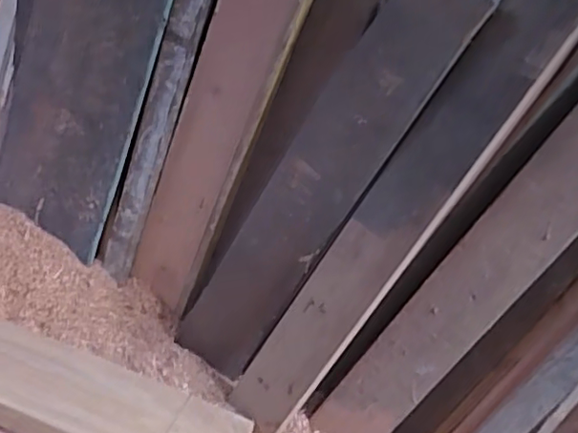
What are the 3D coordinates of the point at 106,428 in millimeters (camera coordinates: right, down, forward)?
(-266, 309, 867)

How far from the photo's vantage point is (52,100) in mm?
1065

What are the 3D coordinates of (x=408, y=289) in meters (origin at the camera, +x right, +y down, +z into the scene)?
(0.177, 0.109, 0.908)

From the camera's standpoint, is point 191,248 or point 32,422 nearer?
point 32,422

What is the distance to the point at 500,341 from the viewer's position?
88.7 centimetres

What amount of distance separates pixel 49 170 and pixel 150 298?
31.6cm

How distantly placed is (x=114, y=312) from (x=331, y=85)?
595 mm

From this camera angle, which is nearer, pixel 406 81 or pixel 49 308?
pixel 406 81

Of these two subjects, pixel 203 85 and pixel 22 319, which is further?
pixel 22 319

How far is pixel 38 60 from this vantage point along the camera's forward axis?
1072 millimetres

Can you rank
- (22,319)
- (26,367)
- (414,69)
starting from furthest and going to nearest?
(22,319)
(26,367)
(414,69)

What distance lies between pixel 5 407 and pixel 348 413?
0.53 metres

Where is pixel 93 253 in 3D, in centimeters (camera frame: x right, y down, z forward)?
(-37.6, 7.1, 113.0)

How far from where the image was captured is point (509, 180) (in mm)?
836

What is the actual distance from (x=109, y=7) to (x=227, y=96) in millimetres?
241

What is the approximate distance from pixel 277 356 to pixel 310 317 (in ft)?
0.31

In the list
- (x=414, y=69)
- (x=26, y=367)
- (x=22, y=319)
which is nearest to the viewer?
(x=414, y=69)

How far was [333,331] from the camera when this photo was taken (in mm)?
927

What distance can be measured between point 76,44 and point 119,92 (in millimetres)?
117

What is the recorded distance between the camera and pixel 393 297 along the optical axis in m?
0.91

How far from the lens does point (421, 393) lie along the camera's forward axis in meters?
0.95

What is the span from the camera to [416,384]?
0.94 meters

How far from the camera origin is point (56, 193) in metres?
1.14
